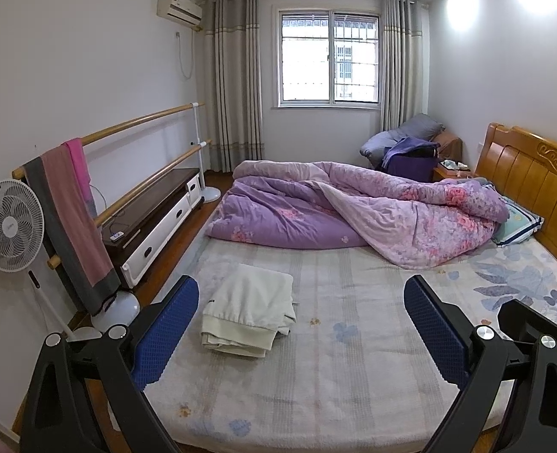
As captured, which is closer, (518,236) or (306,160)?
(518,236)

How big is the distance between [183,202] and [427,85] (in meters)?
3.46

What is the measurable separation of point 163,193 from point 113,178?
501 mm

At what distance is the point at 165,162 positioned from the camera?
8.657 ft

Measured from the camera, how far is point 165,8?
1821 mm

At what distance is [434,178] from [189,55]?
3344 millimetres

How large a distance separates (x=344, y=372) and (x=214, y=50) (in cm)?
368.0

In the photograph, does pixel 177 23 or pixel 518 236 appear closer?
pixel 518 236

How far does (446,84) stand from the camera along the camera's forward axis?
7.610ft

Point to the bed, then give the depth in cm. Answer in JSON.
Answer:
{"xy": [344, 399], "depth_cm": 60.9}

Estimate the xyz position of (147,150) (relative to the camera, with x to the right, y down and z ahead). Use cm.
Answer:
(-133.0, -72.0, 229.5)

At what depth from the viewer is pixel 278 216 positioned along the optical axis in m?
1.37

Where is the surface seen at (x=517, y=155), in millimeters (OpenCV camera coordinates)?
(1718, -470, 1231)

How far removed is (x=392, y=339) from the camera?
0.76 meters

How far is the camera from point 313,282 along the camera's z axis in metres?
1.06

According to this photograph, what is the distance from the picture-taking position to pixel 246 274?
907mm

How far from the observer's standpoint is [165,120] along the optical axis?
2.55 metres

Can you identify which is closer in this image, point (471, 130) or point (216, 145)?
point (471, 130)

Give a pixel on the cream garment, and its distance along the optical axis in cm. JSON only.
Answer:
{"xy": [250, 313], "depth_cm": 77.1}
